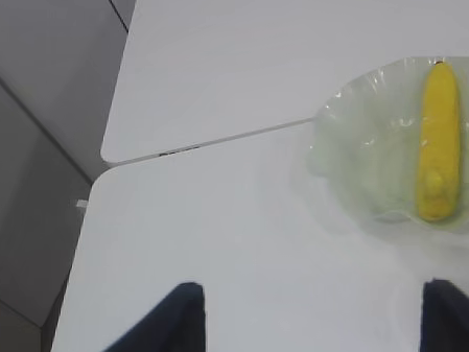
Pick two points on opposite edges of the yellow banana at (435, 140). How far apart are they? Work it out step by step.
Real span: about 3.5 cm
Endpoints: (420, 140), (460, 142)
Span in pixels = sqrt((460 - 420)^2 + (142 - 140)^2) = 40 px
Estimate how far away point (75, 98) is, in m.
1.263
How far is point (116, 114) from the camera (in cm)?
68.5
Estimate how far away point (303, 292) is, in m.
0.447
